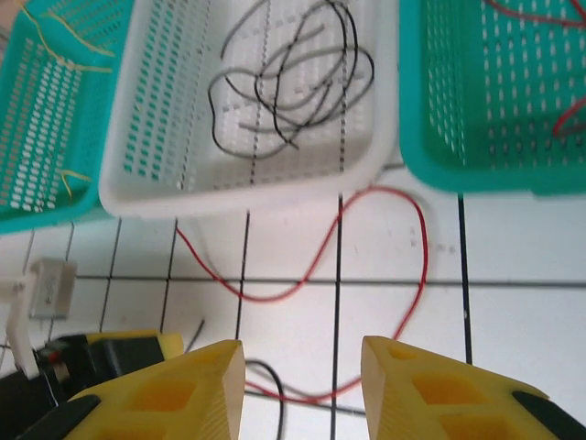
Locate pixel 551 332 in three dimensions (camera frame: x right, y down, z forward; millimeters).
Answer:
(171, 71, 236)

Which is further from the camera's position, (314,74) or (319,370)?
(314,74)

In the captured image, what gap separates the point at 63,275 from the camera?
26.5 centimetres

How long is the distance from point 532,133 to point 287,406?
0.951 ft

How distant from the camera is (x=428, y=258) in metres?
0.282

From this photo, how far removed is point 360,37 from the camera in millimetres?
356

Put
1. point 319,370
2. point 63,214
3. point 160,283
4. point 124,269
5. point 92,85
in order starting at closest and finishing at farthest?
point 319,370 < point 63,214 < point 160,283 < point 124,269 < point 92,85

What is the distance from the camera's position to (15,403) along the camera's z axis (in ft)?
0.734

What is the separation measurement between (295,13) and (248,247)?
27.1cm

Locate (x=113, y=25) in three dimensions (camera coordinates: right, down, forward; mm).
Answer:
(-265, -293, 529)

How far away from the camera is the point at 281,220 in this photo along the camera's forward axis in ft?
1.157

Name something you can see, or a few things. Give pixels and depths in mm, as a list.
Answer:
- white basket (238, 197): 250 mm

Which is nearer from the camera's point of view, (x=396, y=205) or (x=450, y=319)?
(x=450, y=319)

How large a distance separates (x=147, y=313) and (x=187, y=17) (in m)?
0.340

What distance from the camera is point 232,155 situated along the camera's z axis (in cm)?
39.6

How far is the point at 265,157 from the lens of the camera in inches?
14.66

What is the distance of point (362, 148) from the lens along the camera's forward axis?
0.327 m

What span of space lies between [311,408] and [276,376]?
0.041 metres
